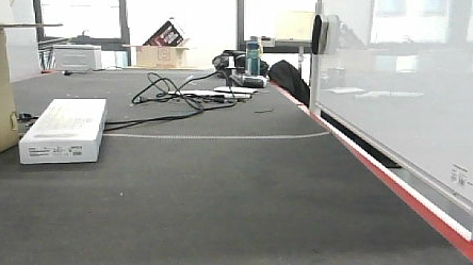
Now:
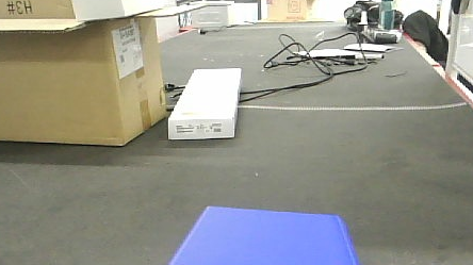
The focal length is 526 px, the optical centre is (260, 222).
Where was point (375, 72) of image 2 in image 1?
[244, 109]
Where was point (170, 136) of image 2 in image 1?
[22, 160]
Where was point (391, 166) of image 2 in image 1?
[262, 184]
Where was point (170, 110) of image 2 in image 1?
[23, 135]
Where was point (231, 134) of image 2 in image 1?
[94, 158]
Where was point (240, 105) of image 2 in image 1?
[105, 134]
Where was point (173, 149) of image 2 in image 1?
[24, 173]
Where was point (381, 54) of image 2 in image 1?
[249, 95]
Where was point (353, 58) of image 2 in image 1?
[222, 97]
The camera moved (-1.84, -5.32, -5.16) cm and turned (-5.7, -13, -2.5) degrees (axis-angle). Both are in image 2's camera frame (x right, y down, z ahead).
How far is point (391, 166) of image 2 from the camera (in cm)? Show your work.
Same point in image 1: (262, 184)
Lens distortion: small
With the camera's turn undone = (262, 184) rotated by (5.7, 13, 2.5) degrees = (387, 132)
Disparity in y = 132 − 166 = -34 px
Pixels from centre = 132 − 222 = -90 px
Depth = (focal length × move down − pixels from centre × move ahead) ÷ disparity = (526 × (-5.32) − (-90) × (-5.16)) ÷ (-34) = (-2798.32 − 464.4) ÷ (-34) = -3262.72 ÷ (-34) = 96.0 cm
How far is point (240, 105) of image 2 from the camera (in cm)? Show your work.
Same point in image 1: (105, 134)
Lens distortion: small
With the camera's turn undone = (105, 134) rotated by (5.7, 13, 2.5) degrees = (232, 79)
Disparity in y = 79 − 105 = -26 px
Pixels from centre = 79 − 222 = -143 px
Depth = (focal length × move down − pixels from centre × move ahead) ÷ disparity = (526 × (-5.32) − (-143) × (-5.16)) ÷ (-26) = (-2798.32 − 737.88) ÷ (-26) = -3536.2 ÷ (-26) = 136.0 cm
